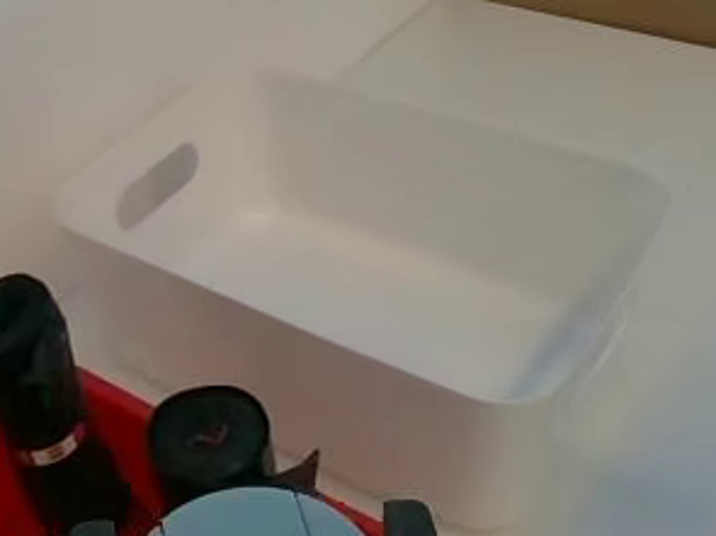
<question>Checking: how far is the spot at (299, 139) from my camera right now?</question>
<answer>0.650 m</answer>
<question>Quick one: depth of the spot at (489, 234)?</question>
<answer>0.612 m</answer>
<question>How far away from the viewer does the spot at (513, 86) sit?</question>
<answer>0.841 m</answer>
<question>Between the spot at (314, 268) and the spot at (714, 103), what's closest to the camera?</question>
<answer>the spot at (314, 268)</answer>
